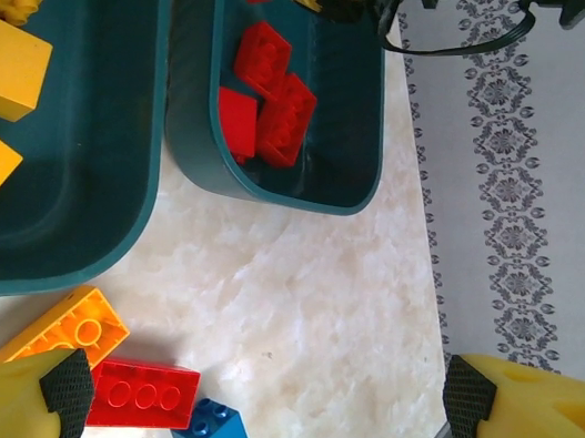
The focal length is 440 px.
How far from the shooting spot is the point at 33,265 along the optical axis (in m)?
0.172

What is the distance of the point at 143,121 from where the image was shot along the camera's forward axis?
7.57 inches

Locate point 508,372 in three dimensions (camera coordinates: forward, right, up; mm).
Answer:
(84, 40, -29)

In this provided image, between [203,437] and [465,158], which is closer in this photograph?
[203,437]

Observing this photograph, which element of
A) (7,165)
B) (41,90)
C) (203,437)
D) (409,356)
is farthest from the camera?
(409,356)

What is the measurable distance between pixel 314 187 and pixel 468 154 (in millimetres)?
307

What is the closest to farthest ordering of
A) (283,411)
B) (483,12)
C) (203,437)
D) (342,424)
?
1. (203,437)
2. (283,411)
3. (342,424)
4. (483,12)

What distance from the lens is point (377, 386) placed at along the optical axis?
1.457 feet

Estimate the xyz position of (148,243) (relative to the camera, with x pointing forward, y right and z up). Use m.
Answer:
(0.260, -0.088, -0.015)

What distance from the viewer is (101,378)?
215 millimetres

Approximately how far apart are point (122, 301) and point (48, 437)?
0.590 ft

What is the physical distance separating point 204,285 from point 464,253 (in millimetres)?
423

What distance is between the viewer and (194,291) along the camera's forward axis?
0.284 metres

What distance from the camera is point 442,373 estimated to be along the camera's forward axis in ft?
1.813

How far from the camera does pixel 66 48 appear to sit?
8.79 inches

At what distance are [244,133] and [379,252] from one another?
0.233m

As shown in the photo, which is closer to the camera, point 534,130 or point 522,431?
point 522,431

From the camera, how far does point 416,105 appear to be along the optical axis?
0.601 metres

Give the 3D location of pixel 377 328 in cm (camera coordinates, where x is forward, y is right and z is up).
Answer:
(44.7, 8.6, -11.1)

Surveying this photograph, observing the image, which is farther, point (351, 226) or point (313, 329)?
point (351, 226)

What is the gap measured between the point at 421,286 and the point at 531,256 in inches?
5.75

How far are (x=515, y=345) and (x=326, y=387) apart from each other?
32.6 cm

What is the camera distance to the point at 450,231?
23.87 inches
